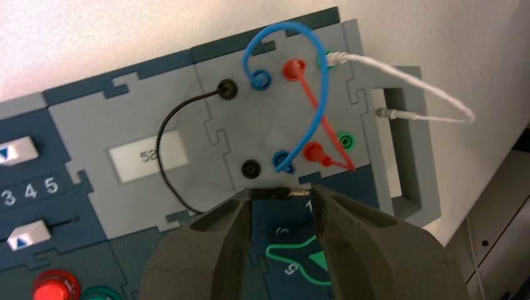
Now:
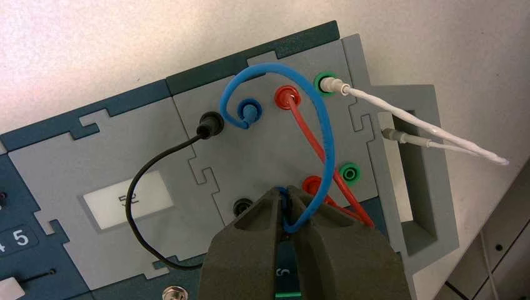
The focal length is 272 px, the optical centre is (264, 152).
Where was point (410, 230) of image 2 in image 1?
[399, 202]
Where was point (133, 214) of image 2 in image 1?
[152, 169]
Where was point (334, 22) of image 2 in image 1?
[336, 8]
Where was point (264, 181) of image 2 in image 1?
[270, 144]
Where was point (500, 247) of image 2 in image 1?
[486, 243]
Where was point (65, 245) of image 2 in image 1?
[90, 194]
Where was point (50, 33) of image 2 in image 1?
[82, 14]
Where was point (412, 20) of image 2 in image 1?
[405, 19]
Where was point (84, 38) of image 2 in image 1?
[112, 20]
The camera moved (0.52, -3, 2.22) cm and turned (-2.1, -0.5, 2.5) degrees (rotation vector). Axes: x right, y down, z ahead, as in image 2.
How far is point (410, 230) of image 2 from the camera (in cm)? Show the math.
In image 1: (399, 202)
Lens distortion: small
Without the rotation = (399, 202) rotated by (2.1, 0.5, -2.5) degrees = (403, 186)
Shift in y = 186 - 230 = -44 px
Pixels from centre = 186 - 152 = 34 px
Depth = (focal length * move down - pixels from centre * move ahead) / shift = (272 * (-3) - 34 * 2.22) / (-44) = (-816 - 75.48) / (-44) = -891.48 / (-44) = 20.3 cm
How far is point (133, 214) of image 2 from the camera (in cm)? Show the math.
In image 1: (152, 169)
Lens distortion: small
Without the rotation = (152, 169) rotated by (2.1, 0.5, -2.5) degrees = (156, 164)
Shift in y = 164 - 214 = -50 px
Pixels from centre = 164 - 152 = 12 px
Depth = (focal length * move down - pixels from centre * move ahead) / shift = (272 * (-3) - 12 * 2.22) / (-50) = (-816 - 26.64) / (-50) = -842.64 / (-50) = 16.9 cm
